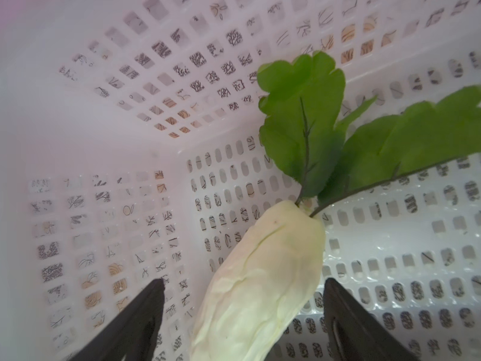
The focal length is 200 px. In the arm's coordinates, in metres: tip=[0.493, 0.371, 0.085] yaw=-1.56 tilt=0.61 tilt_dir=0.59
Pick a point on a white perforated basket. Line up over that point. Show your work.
White perforated basket: at (116, 115)
Where the gripper would land: (271, 248)
Gap right in the picture ≈ -0.081 m
Gap up in the picture ≈ 0.086 m
Picture right, in the arm's axes = (cos(yaw), sin(yaw)) = (cos(-1.56), sin(-1.56)) = (0.011, -1.000)
Picture up, in the arm's axes = (-sin(yaw), cos(yaw)) = (1.000, 0.011)
Move = gap right × picture right + gap up × picture up = -0.081 × (0.011, -1.000) + 0.086 × (1.000, 0.011) = (0.085, 0.082) m
Goal = tip + move = (0.493, 0.371) + (0.085, 0.082) = (0.578, 0.453) m
Distance to move = √(0.085² + 0.082²) = 0.118 m
Lined up already (within 0.02 m)? 0.118 ≥ 0.02, so no
